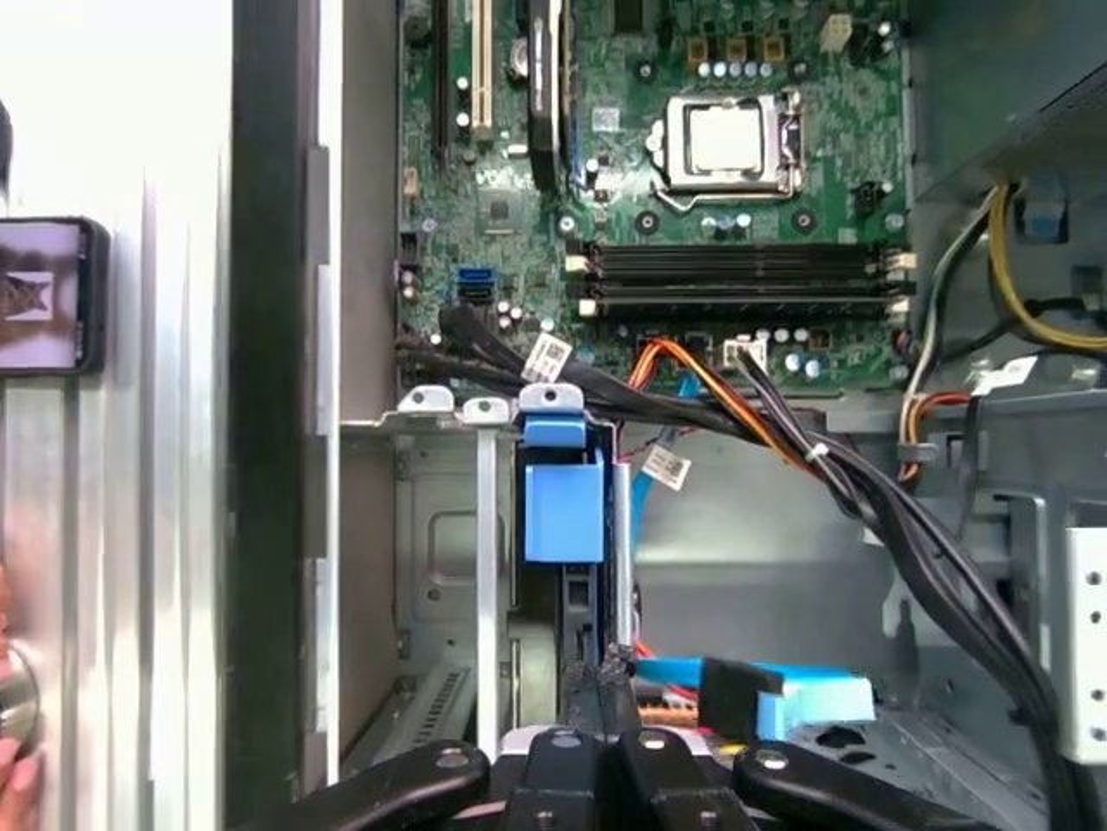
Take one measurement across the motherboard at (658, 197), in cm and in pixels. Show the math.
Physical size: about 24.3 cm
Edge pixels: (402, 197), (907, 197)
Apparent size = 907 - 402 = 505 px
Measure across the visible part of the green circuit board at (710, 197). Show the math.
Physical size: about 24.2 cm
Edge pixels: (402, 197), (905, 197)
Apparent size = 905 - 402 = 503 px
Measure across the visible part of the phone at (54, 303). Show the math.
Physical size: about 7.8 cm
Edge pixels: (54, 219), (54, 374)
Apparent size = 374 - 219 = 155 px
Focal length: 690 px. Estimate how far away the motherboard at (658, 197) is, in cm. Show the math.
Distance from the camera = focal length * physical size / apparent size = 690 * 24.3 / 505 = 33.2 cm
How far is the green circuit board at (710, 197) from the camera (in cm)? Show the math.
Distance from the camera = focal length * physical size / apparent size = 690 * 24.2 / 503 = 33.2 cm
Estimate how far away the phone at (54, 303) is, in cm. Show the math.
Distance from the camera = focal length * physical size / apparent size = 690 * 7.8 / 155 = 34.7 cm
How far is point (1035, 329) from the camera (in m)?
0.289
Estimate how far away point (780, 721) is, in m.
0.131
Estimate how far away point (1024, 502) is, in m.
0.306
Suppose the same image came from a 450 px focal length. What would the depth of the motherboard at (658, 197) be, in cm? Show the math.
Distance from the camera = focal length * physical size / apparent size = 450 * 24.3 / 505 = 21.7 cm
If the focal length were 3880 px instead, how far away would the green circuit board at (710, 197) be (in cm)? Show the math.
Distance from the camera = focal length * physical size / apparent size = 3880 * 24.2 / 503 = 186.7 cm
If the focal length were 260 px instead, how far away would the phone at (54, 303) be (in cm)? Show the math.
Distance from the camera = focal length * physical size / apparent size = 260 * 7.8 / 155 = 13.1 cm
